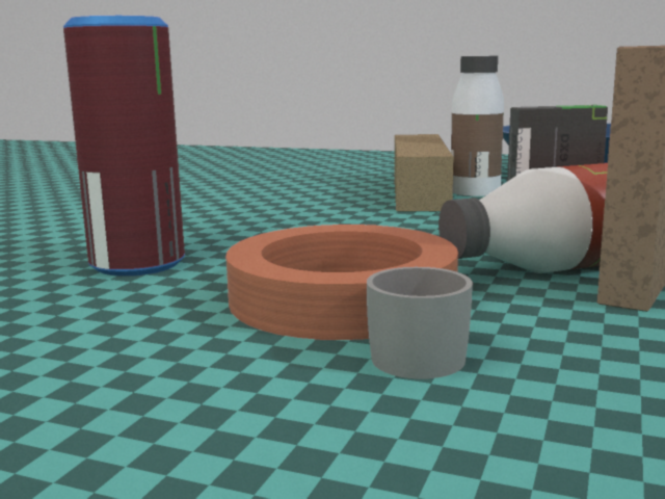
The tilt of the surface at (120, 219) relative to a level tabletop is 90 deg.
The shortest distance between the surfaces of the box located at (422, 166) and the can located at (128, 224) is 18.0 cm.
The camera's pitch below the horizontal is 15 deg.
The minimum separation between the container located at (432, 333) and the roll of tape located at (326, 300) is 0.7 cm.
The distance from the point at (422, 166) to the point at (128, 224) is 23.4 cm.
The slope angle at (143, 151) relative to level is 90 deg.
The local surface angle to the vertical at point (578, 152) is 0 deg.
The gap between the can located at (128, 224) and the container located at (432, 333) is 15.5 cm.
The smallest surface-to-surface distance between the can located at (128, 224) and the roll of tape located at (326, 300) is 5.2 cm.
